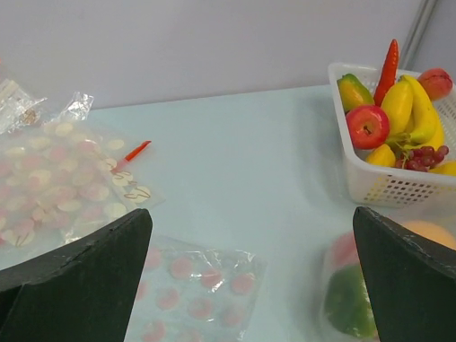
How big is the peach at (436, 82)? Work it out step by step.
Real size ≈ 6.0 cm
Opposite edges: (428, 70), (445, 95)
Apparent size = √((445 − 428)² + (95 − 70)²) = 30 px
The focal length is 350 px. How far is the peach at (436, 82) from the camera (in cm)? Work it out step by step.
Depth = focal length × real size / apparent size = 350 × 6.0 / 30 = 70.0 cm
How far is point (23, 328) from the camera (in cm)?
6.8
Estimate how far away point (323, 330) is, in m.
0.402
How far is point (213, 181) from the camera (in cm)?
56.2
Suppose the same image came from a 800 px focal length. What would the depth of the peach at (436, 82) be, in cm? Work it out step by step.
Depth = focal length × real size / apparent size = 800 × 6.0 / 30 = 160.0 cm
